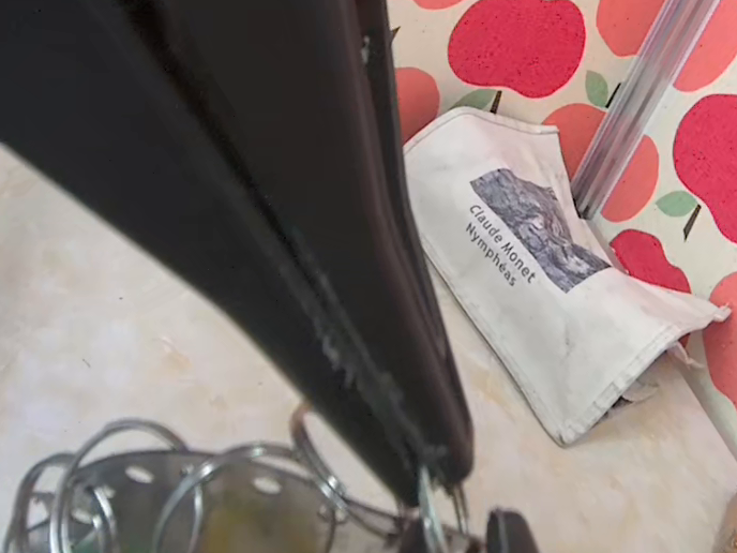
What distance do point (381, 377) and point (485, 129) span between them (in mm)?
786

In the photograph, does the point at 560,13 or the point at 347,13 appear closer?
the point at 347,13

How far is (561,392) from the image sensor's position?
2.220 feet

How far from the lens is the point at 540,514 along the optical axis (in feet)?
1.990

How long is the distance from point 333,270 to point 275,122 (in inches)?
0.64

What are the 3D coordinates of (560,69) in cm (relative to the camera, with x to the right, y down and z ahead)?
(24.8, -24.9, 87.2)

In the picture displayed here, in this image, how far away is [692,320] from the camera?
0.705 metres

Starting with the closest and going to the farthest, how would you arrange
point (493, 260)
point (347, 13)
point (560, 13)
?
point (347, 13), point (493, 260), point (560, 13)

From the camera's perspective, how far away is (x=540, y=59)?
0.855 metres

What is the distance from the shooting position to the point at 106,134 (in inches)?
2.79

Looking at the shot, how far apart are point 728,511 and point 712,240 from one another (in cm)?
28.7

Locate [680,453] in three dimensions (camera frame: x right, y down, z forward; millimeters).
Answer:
(307, 157, 704)

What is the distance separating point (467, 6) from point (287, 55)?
0.777 meters

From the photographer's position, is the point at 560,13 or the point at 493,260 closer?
the point at 493,260

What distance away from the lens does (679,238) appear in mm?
850

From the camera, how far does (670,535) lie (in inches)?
24.91

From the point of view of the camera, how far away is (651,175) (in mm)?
897

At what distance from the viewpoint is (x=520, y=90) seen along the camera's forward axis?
880 mm

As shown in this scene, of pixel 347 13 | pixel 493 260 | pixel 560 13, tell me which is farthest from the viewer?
pixel 560 13

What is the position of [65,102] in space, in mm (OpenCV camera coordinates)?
(-28, -16, 69)

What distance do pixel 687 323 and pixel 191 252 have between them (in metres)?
0.708
